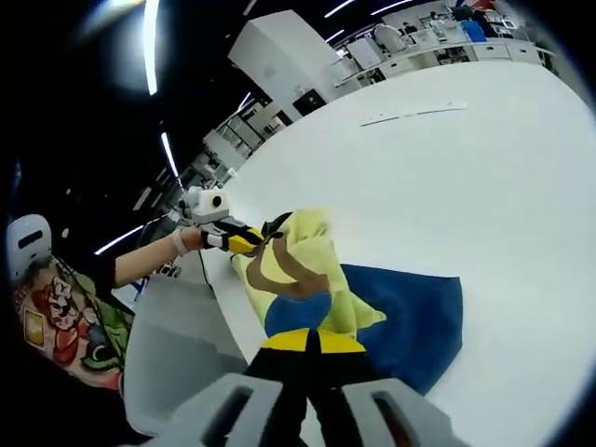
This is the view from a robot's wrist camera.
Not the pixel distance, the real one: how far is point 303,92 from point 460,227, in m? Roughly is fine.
3.0 meters
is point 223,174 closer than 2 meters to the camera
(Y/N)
N
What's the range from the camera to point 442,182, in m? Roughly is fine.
0.2 meters
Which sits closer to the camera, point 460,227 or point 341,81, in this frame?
Point 460,227
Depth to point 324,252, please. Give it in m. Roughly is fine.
0.2 meters
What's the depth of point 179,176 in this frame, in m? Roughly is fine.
4.8 meters
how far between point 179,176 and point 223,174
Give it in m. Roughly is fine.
1.9 meters
